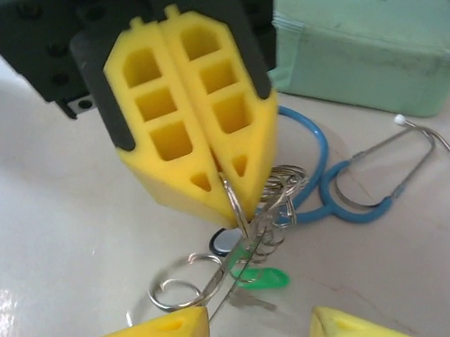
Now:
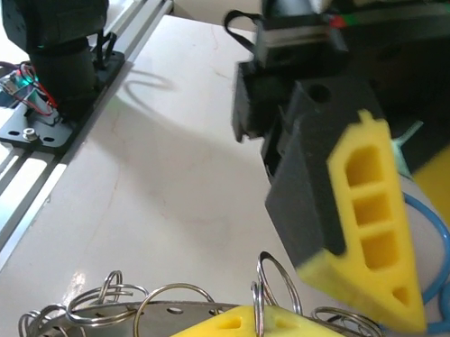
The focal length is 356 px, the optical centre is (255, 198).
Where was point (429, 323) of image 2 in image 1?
[310, 211]
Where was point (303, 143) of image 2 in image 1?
moved
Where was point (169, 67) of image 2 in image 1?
hidden
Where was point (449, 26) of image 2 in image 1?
out of view
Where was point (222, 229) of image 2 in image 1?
[94, 177]
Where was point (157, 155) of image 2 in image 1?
[6, 121]
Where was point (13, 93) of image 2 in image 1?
out of view
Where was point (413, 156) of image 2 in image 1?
moved
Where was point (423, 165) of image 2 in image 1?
moved
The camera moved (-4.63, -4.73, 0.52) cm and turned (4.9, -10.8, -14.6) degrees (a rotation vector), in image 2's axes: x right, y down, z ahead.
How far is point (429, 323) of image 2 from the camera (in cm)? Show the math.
Same point in image 1: (310, 211)
Lens distortion: small
With the camera's turn undone = (310, 211) rotated by (-4.9, 10.8, 14.6) degrees = (372, 266)
Shift in x = 372 − 429 = -57 px
Pixels from centre = 372 − 255 = 117 px
Depth = (focal length × move right − pixels from centre × move ahead) ÷ shift = (356 × (-4.63) − 117 × 0.52) ÷ (-57) = (-1648.28 − 60.84) ÷ (-57) = -1709.12 ÷ (-57) = 30.0 cm
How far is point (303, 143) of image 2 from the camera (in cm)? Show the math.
Same point in image 1: it moved, so can't triangulate
Depth ≈ 9.4 cm
